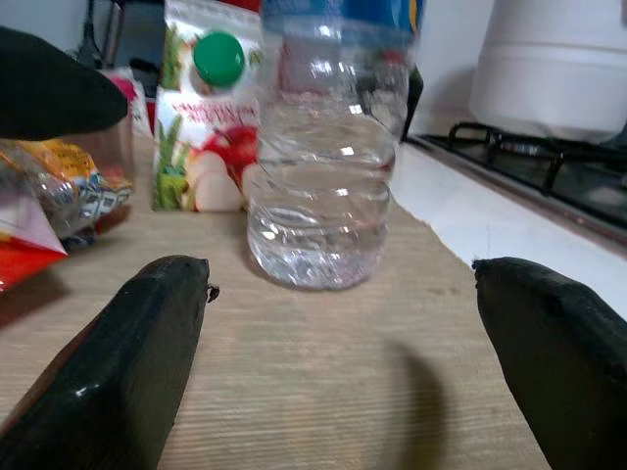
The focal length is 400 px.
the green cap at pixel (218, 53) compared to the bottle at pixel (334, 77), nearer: The bottle
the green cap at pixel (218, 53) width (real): 29 mm
